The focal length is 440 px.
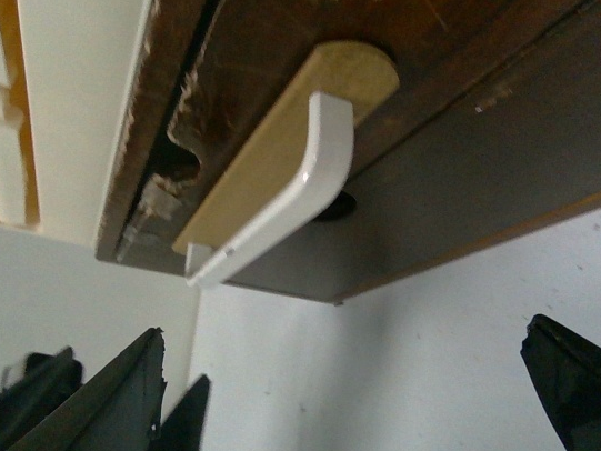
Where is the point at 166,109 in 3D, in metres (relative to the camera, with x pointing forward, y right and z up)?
(0.153, -0.047, 0.040)

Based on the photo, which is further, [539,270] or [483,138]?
[539,270]

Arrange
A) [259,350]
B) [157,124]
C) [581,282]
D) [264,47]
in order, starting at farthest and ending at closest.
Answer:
[259,350], [581,282], [157,124], [264,47]

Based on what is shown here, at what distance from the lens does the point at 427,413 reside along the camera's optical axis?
0.880 feet

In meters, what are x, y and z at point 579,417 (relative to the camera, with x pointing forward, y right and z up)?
(0.085, 0.053, -0.037)

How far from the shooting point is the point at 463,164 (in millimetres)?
179

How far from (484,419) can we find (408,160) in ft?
0.493

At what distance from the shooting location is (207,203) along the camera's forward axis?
21.4 centimetres

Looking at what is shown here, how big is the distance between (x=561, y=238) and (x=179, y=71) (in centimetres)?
19.4

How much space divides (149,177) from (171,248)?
0.091m

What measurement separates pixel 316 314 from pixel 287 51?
0.315 m

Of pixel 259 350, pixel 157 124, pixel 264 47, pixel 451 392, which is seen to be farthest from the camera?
pixel 259 350

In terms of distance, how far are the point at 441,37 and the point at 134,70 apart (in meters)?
0.092

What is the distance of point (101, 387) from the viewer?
77mm

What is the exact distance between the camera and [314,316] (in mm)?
409

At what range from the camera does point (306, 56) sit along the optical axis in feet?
0.411

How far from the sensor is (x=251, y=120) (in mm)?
155

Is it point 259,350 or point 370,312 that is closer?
point 370,312

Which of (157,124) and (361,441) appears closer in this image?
(157,124)

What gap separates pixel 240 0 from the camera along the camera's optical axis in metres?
0.110

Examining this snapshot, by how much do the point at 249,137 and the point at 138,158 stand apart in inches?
2.11

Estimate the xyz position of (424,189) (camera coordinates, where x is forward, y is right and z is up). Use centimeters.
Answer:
(19.8, 5.5, 1.6)

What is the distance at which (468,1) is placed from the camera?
4.29 inches
